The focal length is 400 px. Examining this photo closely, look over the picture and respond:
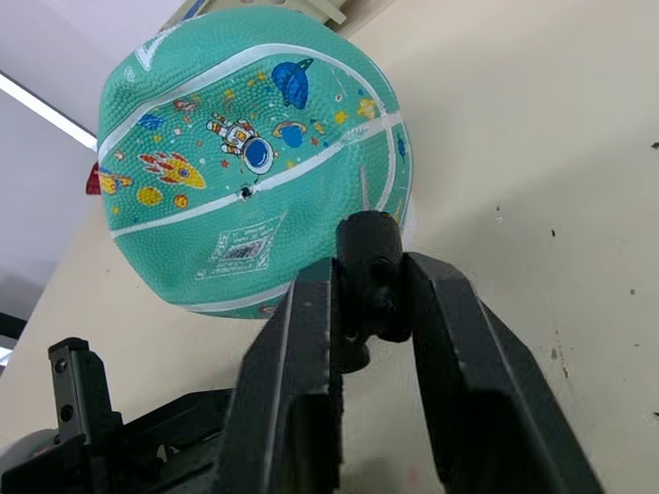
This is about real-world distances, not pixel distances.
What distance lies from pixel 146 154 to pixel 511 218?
193 mm

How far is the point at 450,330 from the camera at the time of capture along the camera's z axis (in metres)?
0.067

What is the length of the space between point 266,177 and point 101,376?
11.8 cm

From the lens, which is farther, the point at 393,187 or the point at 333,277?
the point at 393,187

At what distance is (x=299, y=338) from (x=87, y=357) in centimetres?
15.6

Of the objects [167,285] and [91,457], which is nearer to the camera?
[91,457]

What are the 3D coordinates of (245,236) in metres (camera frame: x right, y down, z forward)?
(-0.042, -0.003, 0.200)

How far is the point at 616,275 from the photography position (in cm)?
16.0

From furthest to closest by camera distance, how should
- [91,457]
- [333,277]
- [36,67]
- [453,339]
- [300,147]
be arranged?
[36,67], [300,147], [91,457], [333,277], [453,339]

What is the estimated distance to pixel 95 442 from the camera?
152mm

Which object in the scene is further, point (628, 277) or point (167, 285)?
point (167, 285)

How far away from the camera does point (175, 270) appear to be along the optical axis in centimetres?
21.4

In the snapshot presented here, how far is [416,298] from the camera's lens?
87 mm

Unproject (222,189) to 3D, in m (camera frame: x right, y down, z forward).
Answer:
(-0.056, -0.028, 0.212)

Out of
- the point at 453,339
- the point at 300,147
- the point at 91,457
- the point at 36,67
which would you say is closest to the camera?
the point at 453,339

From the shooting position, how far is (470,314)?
0.070 meters

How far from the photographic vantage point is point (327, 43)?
0.600ft

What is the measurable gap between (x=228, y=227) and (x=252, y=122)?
5.5cm

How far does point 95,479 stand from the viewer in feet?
0.472

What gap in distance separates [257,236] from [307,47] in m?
0.088

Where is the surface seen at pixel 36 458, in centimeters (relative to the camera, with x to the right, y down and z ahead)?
(-10.6, 7.8, 14.3)

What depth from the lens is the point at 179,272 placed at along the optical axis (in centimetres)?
21.3

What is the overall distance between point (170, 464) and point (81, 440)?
0.034 m
